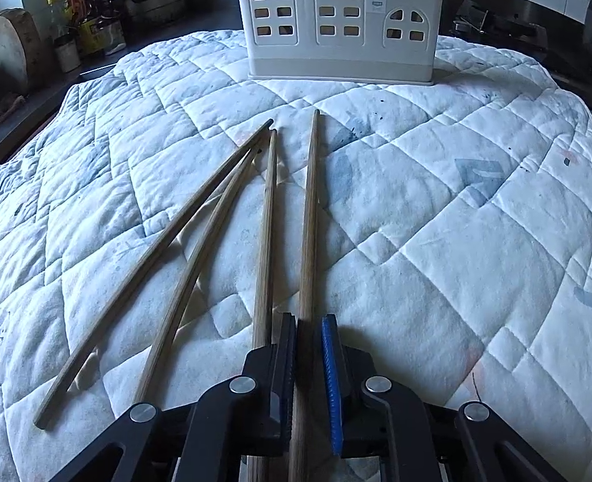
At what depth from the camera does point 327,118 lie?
0.235m

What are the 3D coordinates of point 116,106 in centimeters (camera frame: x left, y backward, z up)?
(21.0, -31.0, 15.7)

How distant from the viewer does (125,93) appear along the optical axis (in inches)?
13.06

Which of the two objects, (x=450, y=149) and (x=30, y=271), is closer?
(x=30, y=271)

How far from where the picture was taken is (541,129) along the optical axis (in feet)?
0.735

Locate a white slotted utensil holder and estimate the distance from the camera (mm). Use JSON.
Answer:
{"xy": [332, 13], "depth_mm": 235}

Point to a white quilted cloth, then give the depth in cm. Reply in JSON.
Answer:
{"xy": [488, 212], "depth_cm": 16.3}

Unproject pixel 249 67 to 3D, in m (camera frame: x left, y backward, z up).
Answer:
(0.049, -0.301, 0.182)

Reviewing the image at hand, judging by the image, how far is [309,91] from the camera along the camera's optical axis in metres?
0.270

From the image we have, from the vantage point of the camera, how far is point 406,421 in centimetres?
6.1

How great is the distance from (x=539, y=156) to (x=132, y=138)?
1.121 ft

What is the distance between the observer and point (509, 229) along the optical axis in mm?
154

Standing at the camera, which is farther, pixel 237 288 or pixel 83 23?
pixel 83 23

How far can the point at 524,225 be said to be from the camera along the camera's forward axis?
0.512 ft

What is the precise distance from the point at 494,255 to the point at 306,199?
0.346ft

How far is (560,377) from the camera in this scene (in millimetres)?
98

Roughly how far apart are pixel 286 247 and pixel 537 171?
195 mm

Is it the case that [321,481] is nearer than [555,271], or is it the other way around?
[321,481]

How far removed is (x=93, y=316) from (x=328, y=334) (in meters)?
0.118
